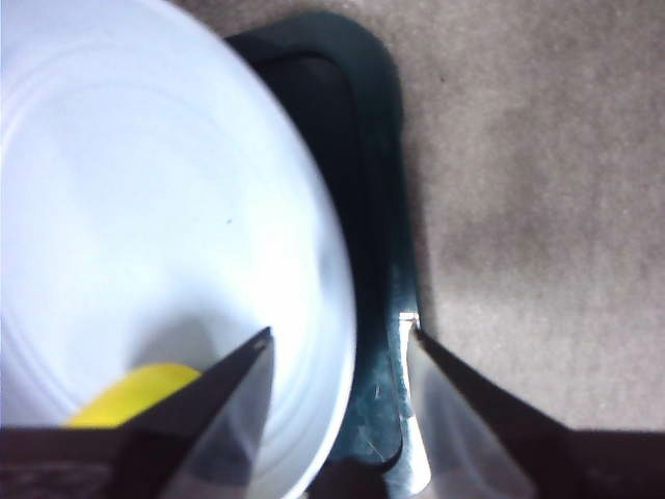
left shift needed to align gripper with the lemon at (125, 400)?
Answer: yes
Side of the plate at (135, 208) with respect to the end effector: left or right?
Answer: Measured against the claw, the plate at (135, 208) lies left.
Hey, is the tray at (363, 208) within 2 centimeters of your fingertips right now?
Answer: no
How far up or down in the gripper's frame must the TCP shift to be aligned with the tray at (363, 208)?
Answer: The TCP, moving up or down in the gripper's own frame to center on the tray at (363, 208), needs to go 1.2 inches up.
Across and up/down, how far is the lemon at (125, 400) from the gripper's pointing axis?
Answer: The sideways and vertical offset from the gripper's axis to the lemon at (125, 400) is 2.7 inches to the left and 1.0 inches down.
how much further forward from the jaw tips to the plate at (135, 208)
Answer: The along-axis distance from the fingertips to the plate at (135, 208) works out to 2.5 inches.
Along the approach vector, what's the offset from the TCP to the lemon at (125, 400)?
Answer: The remaining forward travel before the fingers are even with the lemon at (125, 400) is 0.6 inches.
